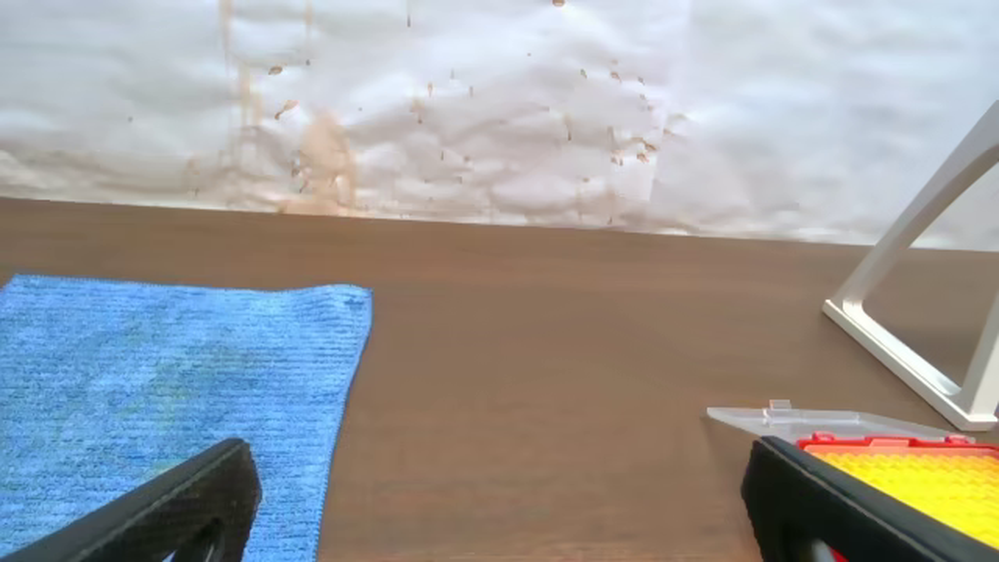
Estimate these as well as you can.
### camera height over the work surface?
It's 254 mm up.

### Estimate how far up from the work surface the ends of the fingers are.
I'd estimate 174 mm.

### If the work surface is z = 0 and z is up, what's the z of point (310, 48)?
Its height is 178 mm.

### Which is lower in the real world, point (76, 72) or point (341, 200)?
It's point (341, 200).

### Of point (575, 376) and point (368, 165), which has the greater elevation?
Point (368, 165) is higher.

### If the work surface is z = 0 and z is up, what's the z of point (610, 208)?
Its height is 25 mm.

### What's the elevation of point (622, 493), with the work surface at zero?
It's 0 mm up.

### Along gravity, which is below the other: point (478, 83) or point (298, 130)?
It's point (298, 130).

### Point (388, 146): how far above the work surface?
It's 84 mm up.

